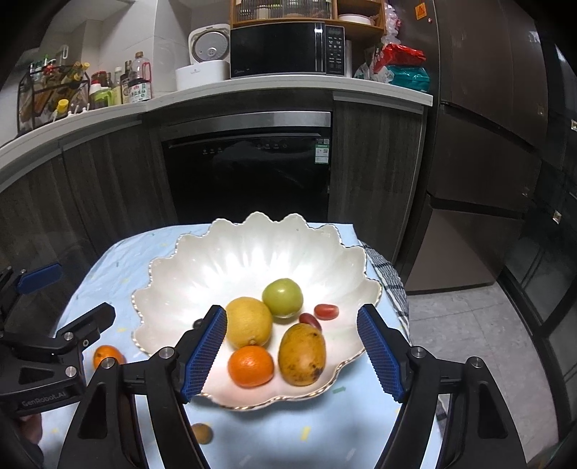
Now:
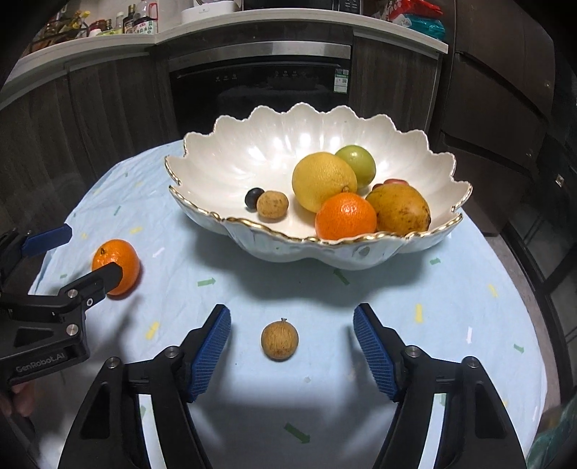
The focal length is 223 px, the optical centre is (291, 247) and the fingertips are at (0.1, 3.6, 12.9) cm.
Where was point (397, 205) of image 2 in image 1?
[288, 360]
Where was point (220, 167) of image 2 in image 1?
[181, 287]
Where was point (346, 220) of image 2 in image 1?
[245, 371]
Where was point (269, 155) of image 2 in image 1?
[226, 269]
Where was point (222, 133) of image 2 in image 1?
[184, 252]
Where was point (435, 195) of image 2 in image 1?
[345, 335]
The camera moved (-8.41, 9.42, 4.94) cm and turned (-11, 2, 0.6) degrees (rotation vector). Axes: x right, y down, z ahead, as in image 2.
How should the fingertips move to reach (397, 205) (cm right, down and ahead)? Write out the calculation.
Match in image 1: (288, 360)
Lens distortion: too large to triangulate
Estimated depth ≈ 14.6 cm
Right of the camera ≈ 7.6 cm
Down from the camera ≈ -3.1 cm
From the fingertips = (right, down, depth) - fingertips = (7.6, -3.1, 14.6) - (0.1, 3.6, 12.9) = (7.5, -6.7, 1.7) cm
Would closing now pinch that exact spot? no
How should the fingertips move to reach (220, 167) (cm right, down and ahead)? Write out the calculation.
Match in image 1: (181, 287)
Lens distortion: too large to triangulate
Estimated depth ≈ 23.1 cm
Right of the camera ≈ -8.1 cm
Down from the camera ≈ -9.1 cm
From the fingertips = (right, down, depth) - fingertips = (-8.1, -9.1, 23.1) - (0.1, 3.6, 12.9) = (-8.2, -12.7, 10.2) cm
Would closing now pinch that exact spot? no
